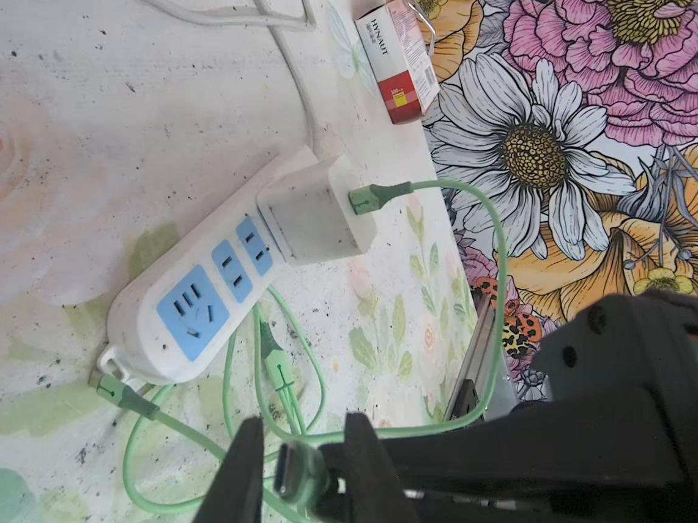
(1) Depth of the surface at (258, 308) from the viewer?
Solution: About 28.7 cm
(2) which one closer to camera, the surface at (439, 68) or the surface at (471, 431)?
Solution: The surface at (471, 431)
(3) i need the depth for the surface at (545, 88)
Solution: About 63.4 cm
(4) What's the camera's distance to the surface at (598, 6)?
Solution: About 56.8 cm
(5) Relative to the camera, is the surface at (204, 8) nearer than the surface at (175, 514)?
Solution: No
